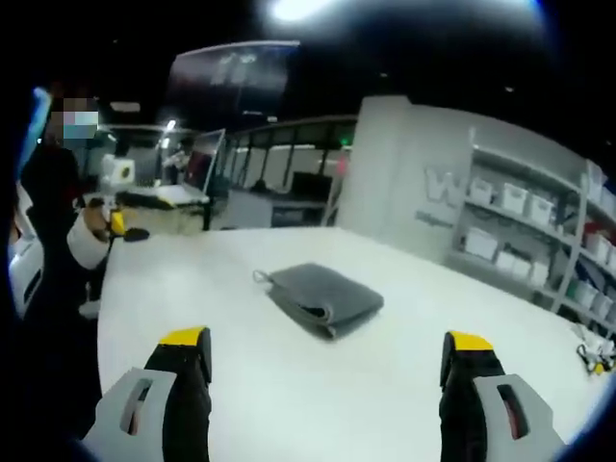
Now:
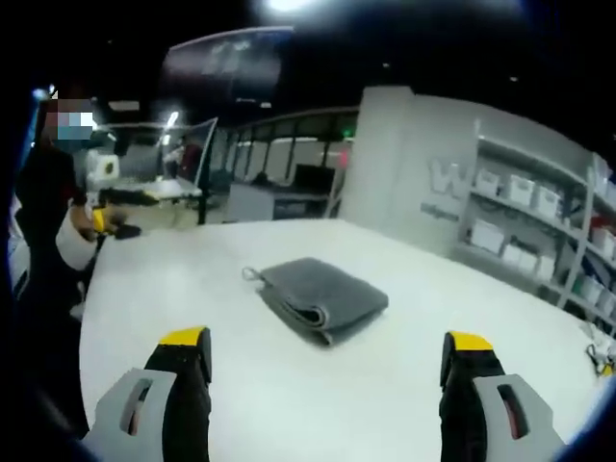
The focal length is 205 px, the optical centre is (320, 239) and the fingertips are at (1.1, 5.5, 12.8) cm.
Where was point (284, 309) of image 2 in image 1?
[292, 308]
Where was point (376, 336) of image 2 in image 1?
[373, 332]
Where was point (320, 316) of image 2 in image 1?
[325, 312]
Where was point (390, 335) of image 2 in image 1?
[385, 332]
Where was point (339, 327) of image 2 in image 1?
[342, 321]
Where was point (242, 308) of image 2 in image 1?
[251, 308]
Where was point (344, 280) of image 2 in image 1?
[344, 283]
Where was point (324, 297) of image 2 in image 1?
[328, 297]
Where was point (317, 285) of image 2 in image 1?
[321, 286]
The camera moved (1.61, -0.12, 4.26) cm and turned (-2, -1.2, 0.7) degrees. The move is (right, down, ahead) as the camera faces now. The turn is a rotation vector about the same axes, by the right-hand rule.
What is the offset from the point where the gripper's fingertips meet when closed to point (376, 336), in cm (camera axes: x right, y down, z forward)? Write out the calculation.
Match in image 1: (373, 332)
Lens distortion: noticeable, but triangulation still works here
Without the rotation = (373, 332) rotated by (2, 1.2, -0.7) degrees = (378, 323)
Parallax in y = 323 - 336 = -13 px
Pixels from centre = 323 - 239 = 84 px
Depth = (focal length * move down - pixels from centre * move ahead) / parallax = (205 * (-0.12) - 84 * 4.26) / (-13) = (-24.6 - 357.84) / (-13) = -382.44 / (-13) = 29.4 cm
Right of the camera ~ 9.0 cm
Down from the camera ~ 15.5 cm
Offset = (right, down, depth) - fingertips = (9.0, 15.5, 29.4) - (1.1, 5.5, 12.8) = (7.9, 10.0, 16.6) cm
Between the fingers? no
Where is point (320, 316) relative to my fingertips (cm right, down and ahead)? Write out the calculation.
Match in image 1: (325, 312)
Lens distortion: small
Without the rotation = (325, 312) rotated by (2, 1.2, -0.7) degrees = (330, 304)
Parallax in y = 304 - 316 = -12 px
Pixels from centre = 304 - 239 = 65 px
Depth = (focal length * move down - pixels from centre * move ahead) / parallax = (205 * (-0.12) - 65 * 4.26) / (-12) = (-24.6 - 276.9) / (-12) = -301.5 / (-12) = 25.1 cm
Right of the camera ~ -0.1 cm
Down from the camera ~ 9.9 cm
Offset = (right, down, depth) - fingertips = (-0.1, 9.9, 25.1) - (1.1, 5.5, 12.8) = (-1.2, 4.4, 12.3) cm
Between the fingers? no
